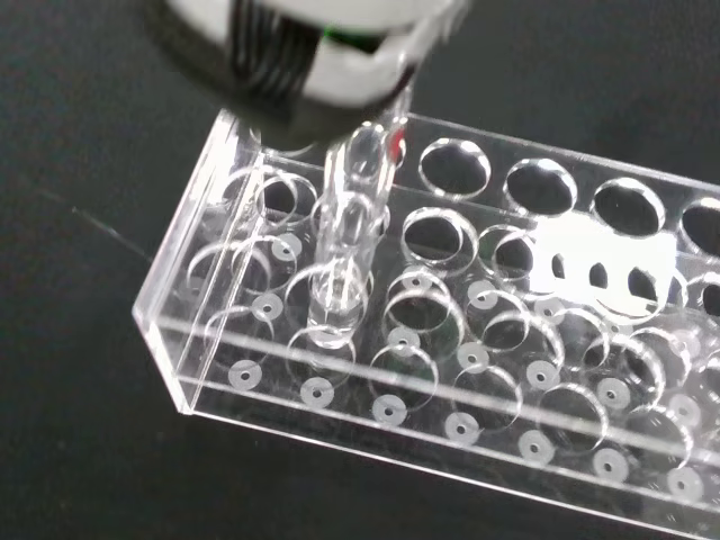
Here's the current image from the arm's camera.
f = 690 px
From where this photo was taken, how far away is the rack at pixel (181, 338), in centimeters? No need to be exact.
It's 18 cm away.
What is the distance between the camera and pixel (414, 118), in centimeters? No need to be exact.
It's roughly 19 cm from the lens.
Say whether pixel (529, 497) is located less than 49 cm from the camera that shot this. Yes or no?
yes
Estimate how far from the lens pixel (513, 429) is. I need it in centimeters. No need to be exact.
Depth: 22 cm.
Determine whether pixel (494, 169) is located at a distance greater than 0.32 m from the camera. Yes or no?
no
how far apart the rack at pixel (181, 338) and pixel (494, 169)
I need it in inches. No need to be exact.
Approximately 4 in.
